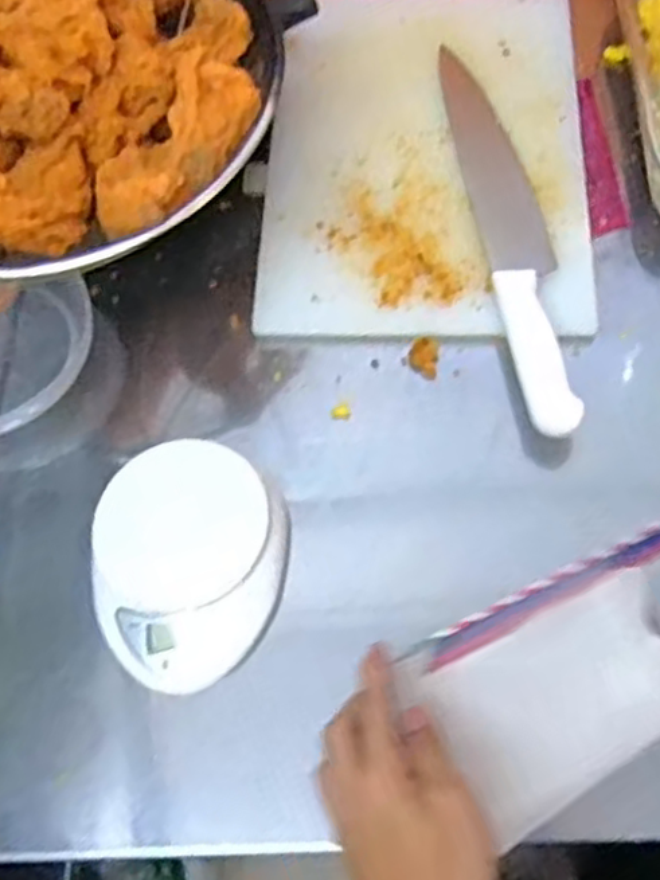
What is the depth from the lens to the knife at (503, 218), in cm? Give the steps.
Edges: (452, 52), (559, 440)
Real size parallel to the image plane ≈ 30.4 cm
Size in pixels = √((559 − 452)² + (440 − 52)²) = 402 px
Focal length ≈ 870 px
Distance from the camera = focal length × real size ÷ size in pixels = 870 × 30.4 ÷ 402 = 65.8 cm
